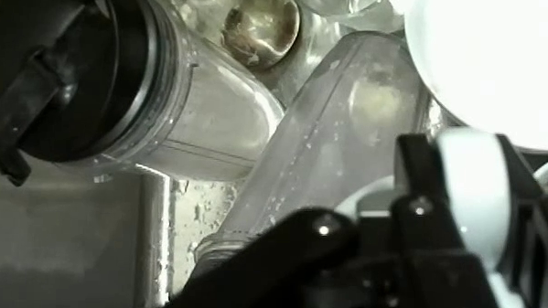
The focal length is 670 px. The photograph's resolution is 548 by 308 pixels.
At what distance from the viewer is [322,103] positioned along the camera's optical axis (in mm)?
400

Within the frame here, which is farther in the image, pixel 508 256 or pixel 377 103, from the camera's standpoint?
pixel 377 103

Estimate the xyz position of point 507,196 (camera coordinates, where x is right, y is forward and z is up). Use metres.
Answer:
(0.049, 0.138, -0.009)

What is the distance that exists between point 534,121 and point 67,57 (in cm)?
24.0

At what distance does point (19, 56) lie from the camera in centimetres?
33.6

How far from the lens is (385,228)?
12.9cm

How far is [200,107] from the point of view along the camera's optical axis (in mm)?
384

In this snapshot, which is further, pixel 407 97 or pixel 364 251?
pixel 407 97

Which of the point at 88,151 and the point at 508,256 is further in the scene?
the point at 88,151

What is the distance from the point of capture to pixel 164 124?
353 mm

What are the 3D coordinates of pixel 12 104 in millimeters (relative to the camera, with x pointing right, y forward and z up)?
(-122, 328, 24)

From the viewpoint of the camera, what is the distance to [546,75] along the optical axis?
355mm

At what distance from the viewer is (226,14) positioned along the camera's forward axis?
53.1 cm

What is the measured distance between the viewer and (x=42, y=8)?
330 mm

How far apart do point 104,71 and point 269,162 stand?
0.107 metres

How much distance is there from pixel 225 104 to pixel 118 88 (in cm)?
10.2

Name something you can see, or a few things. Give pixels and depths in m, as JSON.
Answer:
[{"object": "basin wall", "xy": [23, 300], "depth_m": 0.422}, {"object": "black-lidded bottle", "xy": [69, 63], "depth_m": 0.324}]

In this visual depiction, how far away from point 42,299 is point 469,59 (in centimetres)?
29.8
